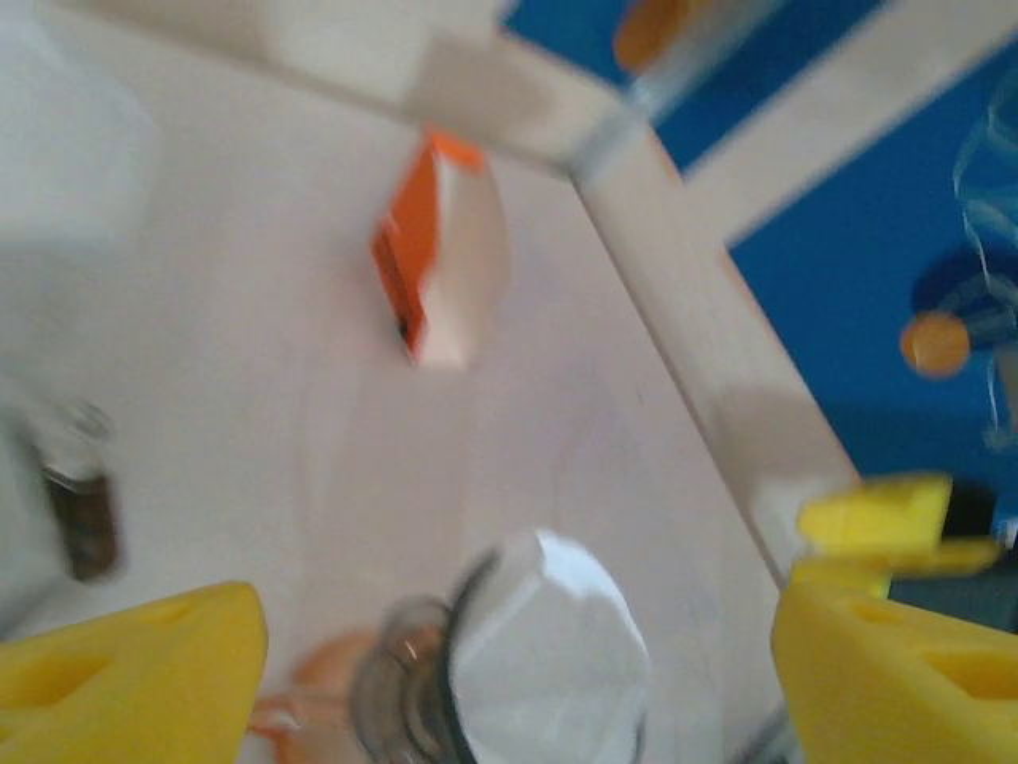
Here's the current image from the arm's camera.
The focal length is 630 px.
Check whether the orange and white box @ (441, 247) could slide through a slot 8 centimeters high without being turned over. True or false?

false

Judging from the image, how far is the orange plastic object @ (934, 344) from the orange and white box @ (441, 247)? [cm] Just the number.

54.2

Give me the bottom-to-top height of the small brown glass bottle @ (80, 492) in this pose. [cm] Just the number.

9.8

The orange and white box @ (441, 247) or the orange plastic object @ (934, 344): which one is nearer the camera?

orange and white box

